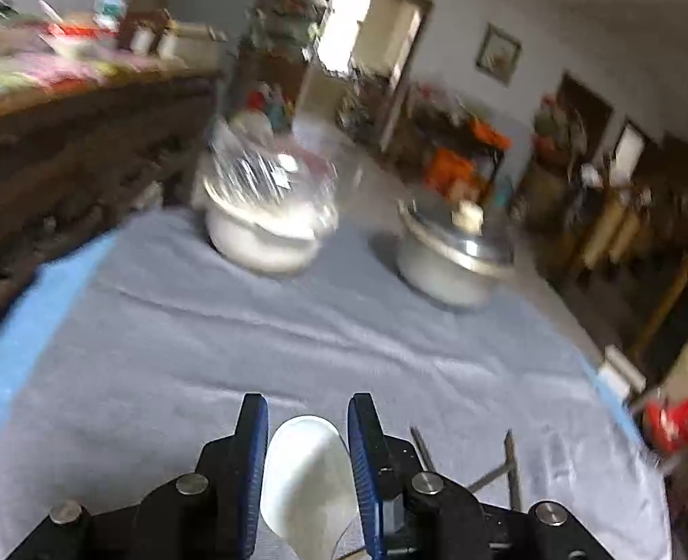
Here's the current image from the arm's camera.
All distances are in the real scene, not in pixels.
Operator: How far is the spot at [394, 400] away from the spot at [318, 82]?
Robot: About 492.8 cm.
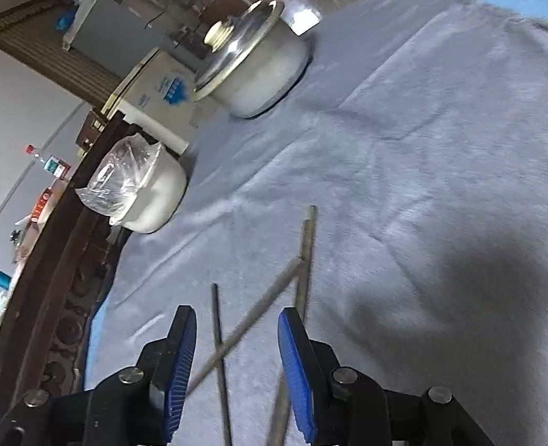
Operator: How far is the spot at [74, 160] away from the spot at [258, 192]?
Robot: About 205.3 cm.
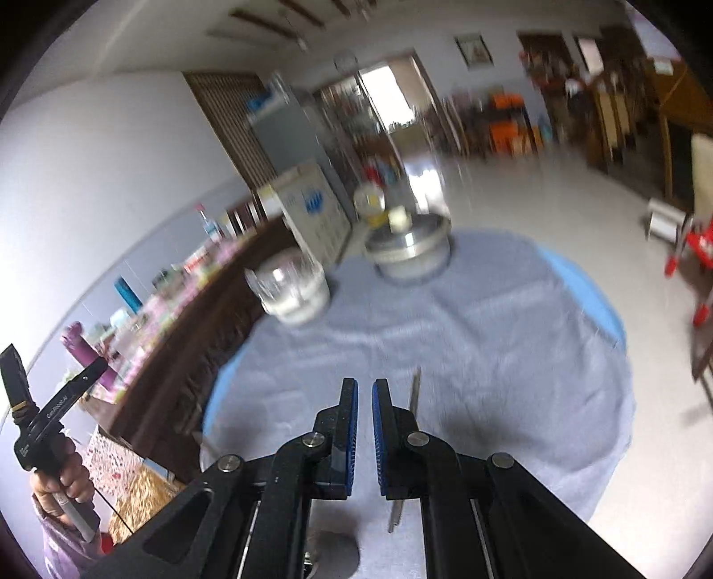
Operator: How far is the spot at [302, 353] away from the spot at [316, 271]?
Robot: About 20.0 cm.
